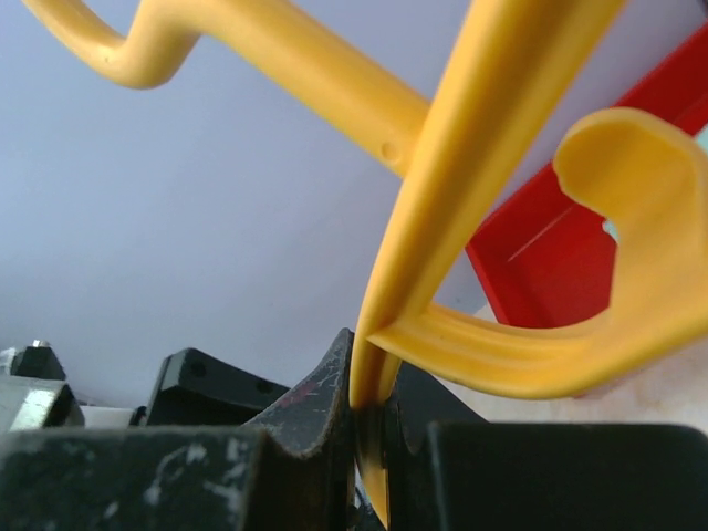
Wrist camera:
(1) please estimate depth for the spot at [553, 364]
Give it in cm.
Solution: Around 7.3 cm.
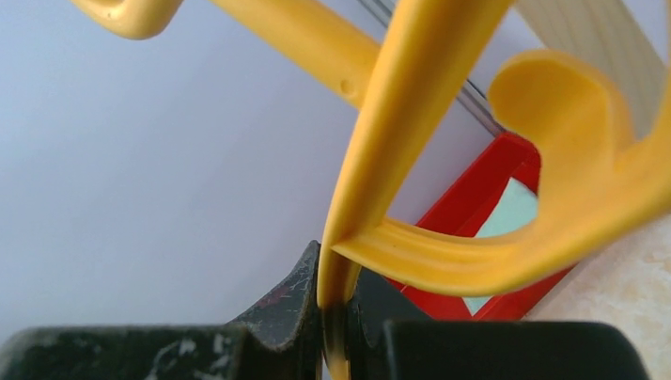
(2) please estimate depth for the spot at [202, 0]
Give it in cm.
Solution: Around 64.8 cm.
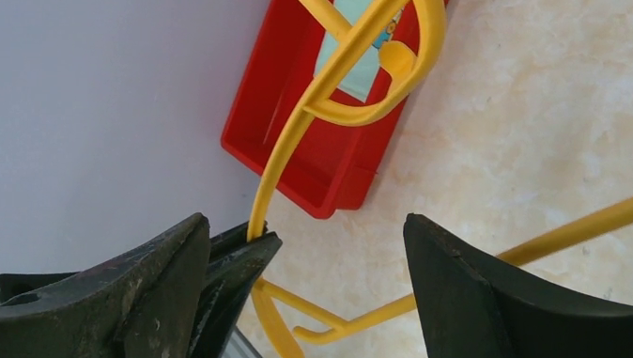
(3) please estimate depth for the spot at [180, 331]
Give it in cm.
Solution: Around 11.7 cm.
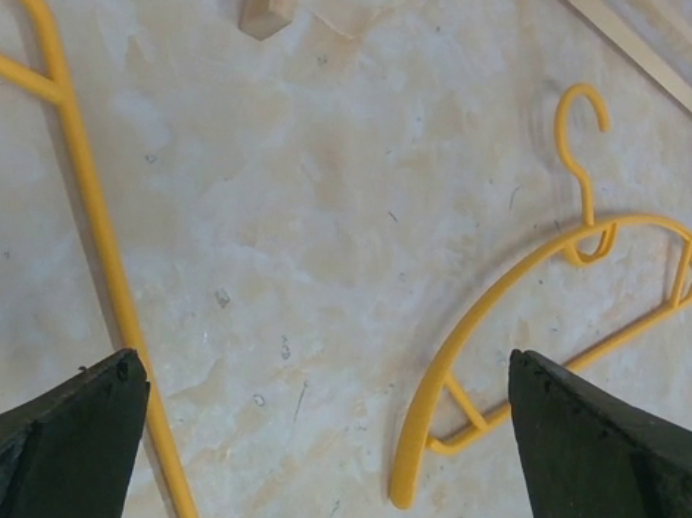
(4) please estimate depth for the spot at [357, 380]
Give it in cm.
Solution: Around 30.5 cm.
